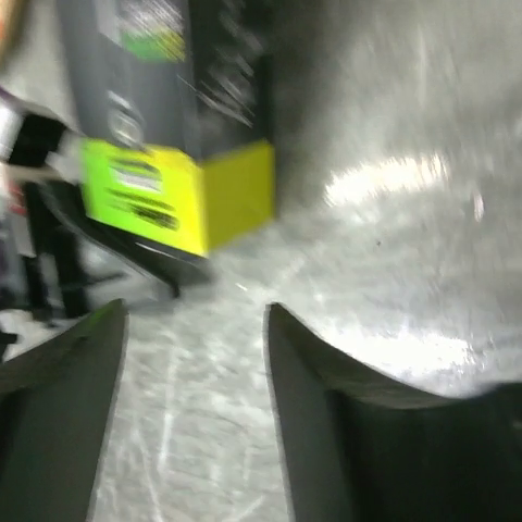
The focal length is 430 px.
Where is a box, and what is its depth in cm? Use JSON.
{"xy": [170, 75], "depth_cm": 17.6}
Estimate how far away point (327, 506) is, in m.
0.078
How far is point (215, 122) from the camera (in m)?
0.184
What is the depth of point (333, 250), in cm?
21.1
